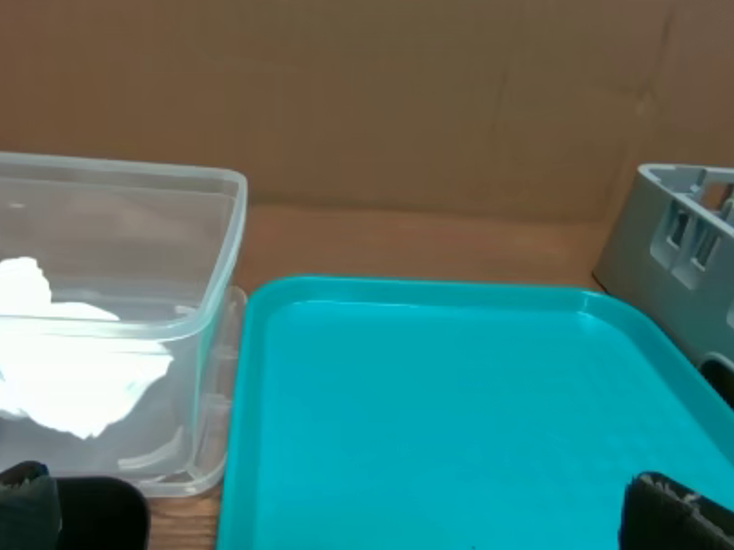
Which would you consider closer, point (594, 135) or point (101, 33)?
point (101, 33)

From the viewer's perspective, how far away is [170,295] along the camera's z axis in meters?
0.42

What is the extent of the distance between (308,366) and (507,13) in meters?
0.38

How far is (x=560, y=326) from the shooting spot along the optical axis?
0.45m

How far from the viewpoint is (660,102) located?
1.958 ft

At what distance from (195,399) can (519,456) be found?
180 millimetres

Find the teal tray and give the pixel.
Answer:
(489,448)

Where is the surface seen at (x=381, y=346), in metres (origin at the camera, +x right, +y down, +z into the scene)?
(0.010, 0.049, 0.407)

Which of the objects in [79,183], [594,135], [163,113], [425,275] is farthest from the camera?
[594,135]

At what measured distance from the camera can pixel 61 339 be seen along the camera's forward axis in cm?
22.5

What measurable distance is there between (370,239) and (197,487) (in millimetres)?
321

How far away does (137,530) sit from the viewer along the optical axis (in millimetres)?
242

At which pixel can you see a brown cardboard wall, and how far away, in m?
(341, 82), 0.561 m

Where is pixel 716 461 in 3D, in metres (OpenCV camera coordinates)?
(0.200, 0.107, 0.343)

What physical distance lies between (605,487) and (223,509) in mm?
200

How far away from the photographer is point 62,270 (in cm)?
41.1

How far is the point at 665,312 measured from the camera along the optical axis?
44.8 cm

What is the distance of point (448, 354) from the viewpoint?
16.04 inches
